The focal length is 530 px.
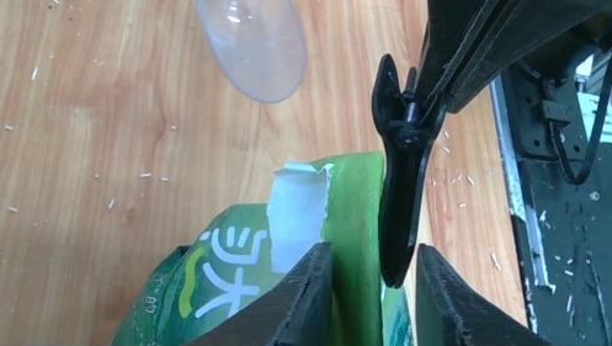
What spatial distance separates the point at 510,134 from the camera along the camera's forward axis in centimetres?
41.4

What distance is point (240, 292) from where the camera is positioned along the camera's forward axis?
175mm

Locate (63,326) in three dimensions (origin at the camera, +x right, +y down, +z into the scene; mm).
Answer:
(-123, 79, 287)

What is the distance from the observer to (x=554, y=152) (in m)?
0.410

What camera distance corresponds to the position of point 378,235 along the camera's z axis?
0.473 feet

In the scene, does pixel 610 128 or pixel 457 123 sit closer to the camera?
pixel 457 123

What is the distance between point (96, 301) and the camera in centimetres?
29.6

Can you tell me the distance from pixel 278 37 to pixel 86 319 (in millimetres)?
225

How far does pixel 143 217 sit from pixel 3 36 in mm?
140

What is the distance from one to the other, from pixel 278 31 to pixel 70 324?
0.772 feet

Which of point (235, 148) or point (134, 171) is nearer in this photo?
point (134, 171)

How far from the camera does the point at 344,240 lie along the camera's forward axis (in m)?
0.141

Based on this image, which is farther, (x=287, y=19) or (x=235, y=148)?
(x=287, y=19)

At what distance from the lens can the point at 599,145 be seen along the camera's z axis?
430 mm

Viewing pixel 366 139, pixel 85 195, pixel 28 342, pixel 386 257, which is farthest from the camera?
pixel 366 139

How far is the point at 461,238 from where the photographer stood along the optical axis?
366 mm

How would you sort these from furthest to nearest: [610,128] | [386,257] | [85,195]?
[610,128]
[85,195]
[386,257]

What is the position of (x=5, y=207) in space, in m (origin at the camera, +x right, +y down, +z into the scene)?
(-0.158, 0.019, 0.305)

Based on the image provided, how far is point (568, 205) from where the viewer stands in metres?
0.397

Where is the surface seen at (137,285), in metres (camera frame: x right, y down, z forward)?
(-0.091, 0.062, 0.304)

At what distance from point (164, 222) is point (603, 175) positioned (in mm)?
344

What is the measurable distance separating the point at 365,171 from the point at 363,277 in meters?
0.032

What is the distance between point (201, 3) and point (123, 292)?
20.7 centimetres
